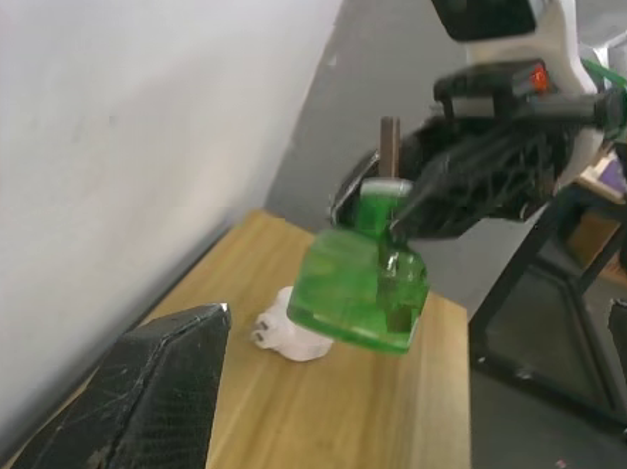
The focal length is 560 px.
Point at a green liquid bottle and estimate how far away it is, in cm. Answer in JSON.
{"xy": [362, 288], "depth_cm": 20.5}
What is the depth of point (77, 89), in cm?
26.4
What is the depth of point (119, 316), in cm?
44.1
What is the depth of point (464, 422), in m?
0.491
